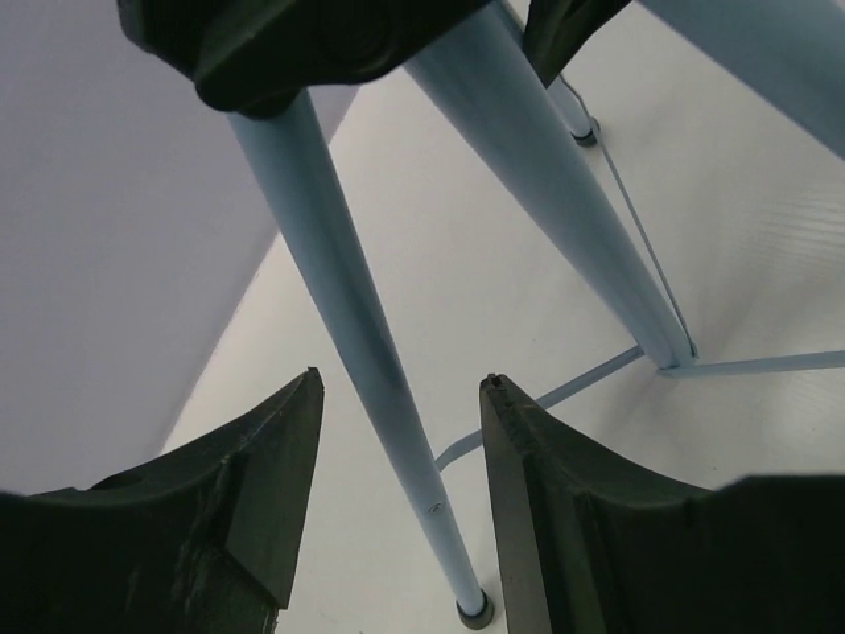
the leg located at x=285, y=151 depth (from camera)	8 cm.
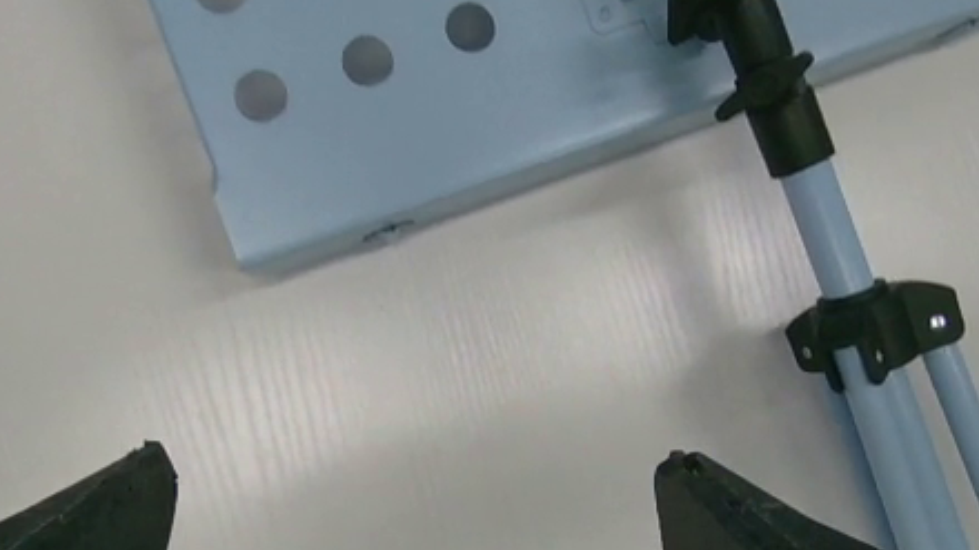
the stand leg located at x=946, y=366 depth (from camera)	32 cm.
